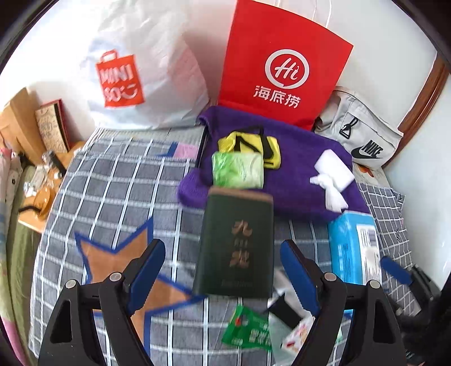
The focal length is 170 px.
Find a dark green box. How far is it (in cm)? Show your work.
Position in the image: (234, 245)
Endpoints: (199, 240), (274, 246)
Apparent span = √((274 − 199)² + (246 − 240)²) = 75 px
Real span ≈ 7.7 cm
Depth = focal length × real span ÷ apparent span = 170 × 7.7 ÷ 75 = 17.5 cm
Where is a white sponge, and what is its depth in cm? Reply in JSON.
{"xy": [334, 169], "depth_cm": 28.6}
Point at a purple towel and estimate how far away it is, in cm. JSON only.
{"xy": [296, 180], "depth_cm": 30.0}
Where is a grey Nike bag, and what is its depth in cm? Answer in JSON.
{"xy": [364, 141], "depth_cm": 32.2}
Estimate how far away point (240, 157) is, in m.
0.240
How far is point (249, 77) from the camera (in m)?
0.266
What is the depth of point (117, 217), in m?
0.214
